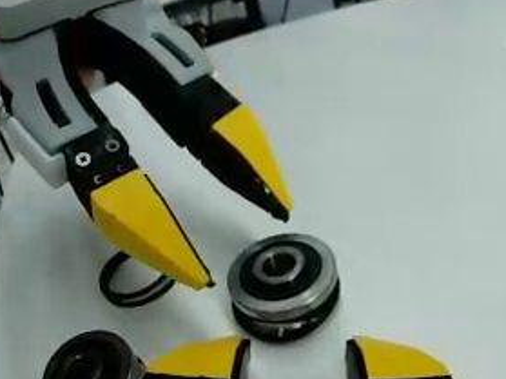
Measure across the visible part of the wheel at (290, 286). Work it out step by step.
Actual size ≈ 4.0 cm
Endpoints: (231, 298), (338, 277)
Apparent size = sqrt((338 - 231)^2 + (298 - 277)^2) = 109 px
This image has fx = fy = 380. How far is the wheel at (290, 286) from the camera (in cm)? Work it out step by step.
Distance = focal length * actual size / apparent size = 380 * 4.0 / 109 = 13.9 cm
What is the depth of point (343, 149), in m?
0.250
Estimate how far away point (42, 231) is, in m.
0.223
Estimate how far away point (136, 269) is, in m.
0.179
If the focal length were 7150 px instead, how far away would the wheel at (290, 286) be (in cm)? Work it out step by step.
Distance = focal length * actual size / apparent size = 7150 * 4.0 / 109 = 262.4 cm
